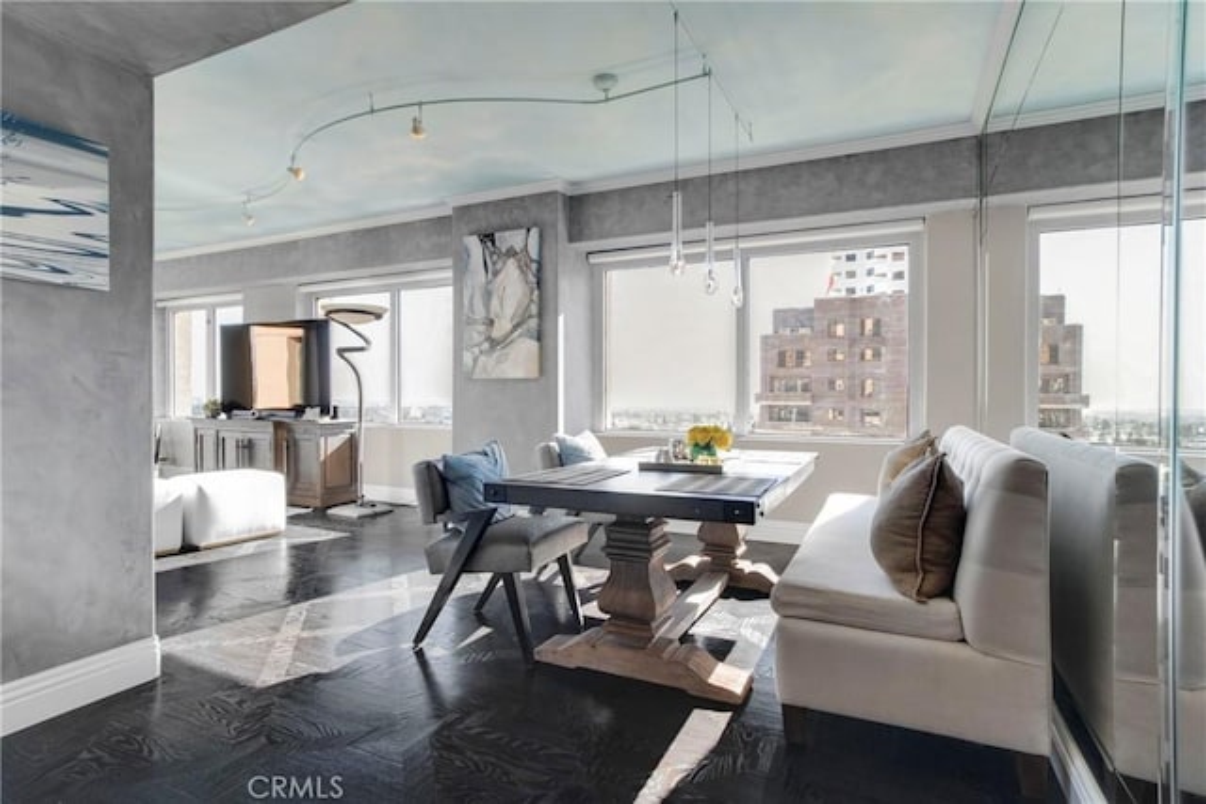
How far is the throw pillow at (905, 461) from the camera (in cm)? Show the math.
Edge pixels: (877, 488), (935, 437)
True span ~ 38.6 cm
Span in pixels = sqrt((935 - 877)**2 + (488 - 437)**2) = 77 px
Focal length ~ 640 px
Depth = focal length * true span / span in pixels = 640 * 38.6 / 77 = 320.8 cm
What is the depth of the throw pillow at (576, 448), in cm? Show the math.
Edge pixels: (557, 457), (604, 449)
True span ~ 27.1 cm
Span in pixels = sqrt((604 - 557)**2 + (457 - 449)**2) = 48 px
Depth = focal length * true span / span in pixels = 640 * 27.1 / 48 = 361.3 cm
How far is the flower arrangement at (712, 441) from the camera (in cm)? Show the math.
Edge pixels: (685, 441), (733, 441)
True span ~ 22.9 cm
Span in pixels = 733 - 685 = 48 px
Depth = focal length * true span / span in pixels = 640 * 22.9 / 48 = 305.3 cm
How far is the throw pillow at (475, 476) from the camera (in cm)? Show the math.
Edge pixels: (485, 445), (502, 519)
True span ~ 33.0 cm
Span in pixels = sqrt((502 - 485)**2 + (519 - 445)**2) = 76 px
Depth = focal length * true span / span in pixels = 640 * 33.0 / 76 = 277.9 cm
